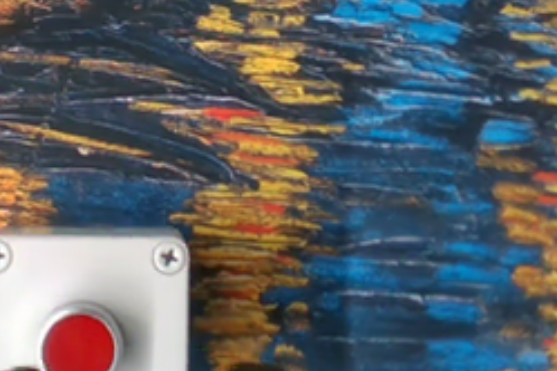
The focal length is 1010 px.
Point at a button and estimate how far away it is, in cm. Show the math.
Location: (83, 347)
Opposite edges: (41, 350), (117, 350)
Size in pixels = 117 − 41 = 76 px
Real size ≈ 2.3 cm
Depth = focal length × real size / size in pixels = 1010 × 2.3 / 76 = 30.6 cm
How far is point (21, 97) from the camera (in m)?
0.400
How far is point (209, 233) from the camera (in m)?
0.400
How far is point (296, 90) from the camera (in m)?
0.404
